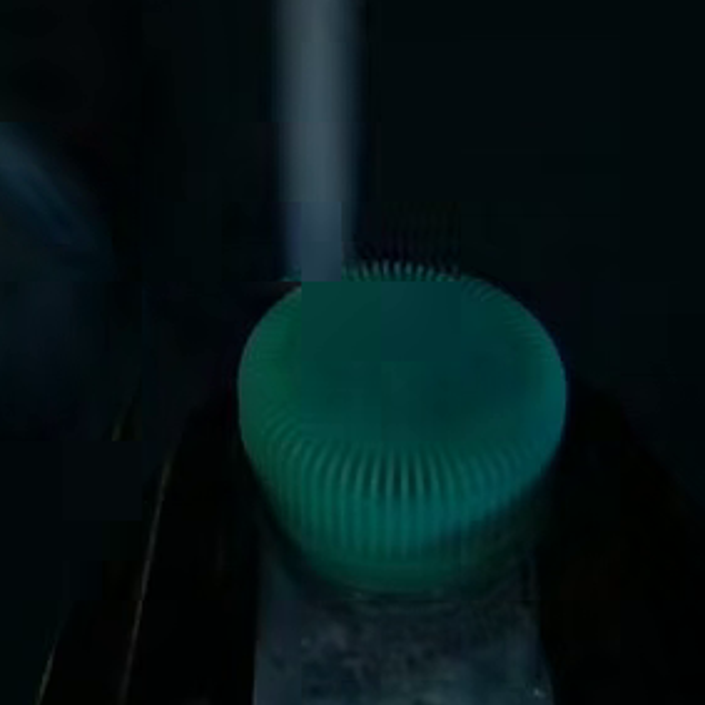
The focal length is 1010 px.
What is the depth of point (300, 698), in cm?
8.2
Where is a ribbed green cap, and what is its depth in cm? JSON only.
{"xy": [404, 389], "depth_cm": 7.7}
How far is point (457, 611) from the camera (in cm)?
8.1
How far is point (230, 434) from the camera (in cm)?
8.7
